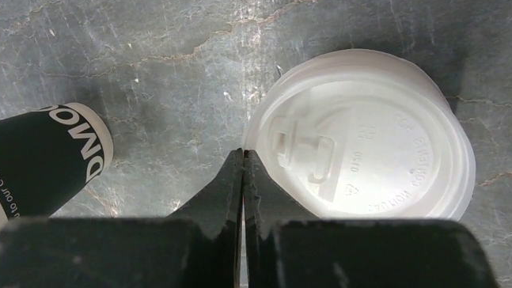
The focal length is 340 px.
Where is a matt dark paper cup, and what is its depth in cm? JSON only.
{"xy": [0, 172], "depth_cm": 19.0}
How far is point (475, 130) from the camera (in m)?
0.161
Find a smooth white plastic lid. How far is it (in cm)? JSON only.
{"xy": [356, 137], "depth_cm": 15.0}
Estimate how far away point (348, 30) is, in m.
0.168
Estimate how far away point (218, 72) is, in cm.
20.7
